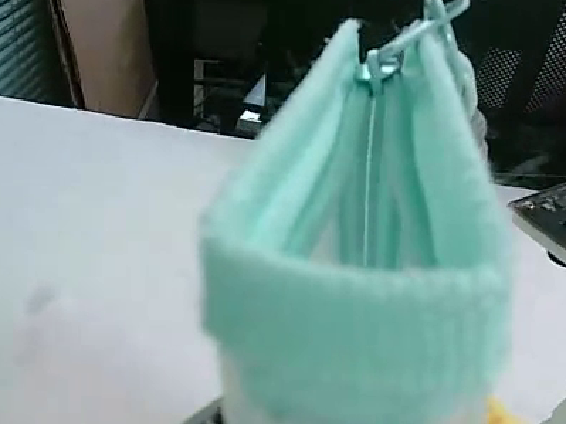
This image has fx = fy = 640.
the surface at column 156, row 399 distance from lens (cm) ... 29.5
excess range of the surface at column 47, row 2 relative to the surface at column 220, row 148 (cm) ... 45.7
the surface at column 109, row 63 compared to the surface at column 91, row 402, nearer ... surface at column 91, row 402
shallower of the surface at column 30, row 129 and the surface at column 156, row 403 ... surface at column 156, row 403
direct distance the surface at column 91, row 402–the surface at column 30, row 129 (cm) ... 23.8
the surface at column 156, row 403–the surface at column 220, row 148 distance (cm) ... 22.5
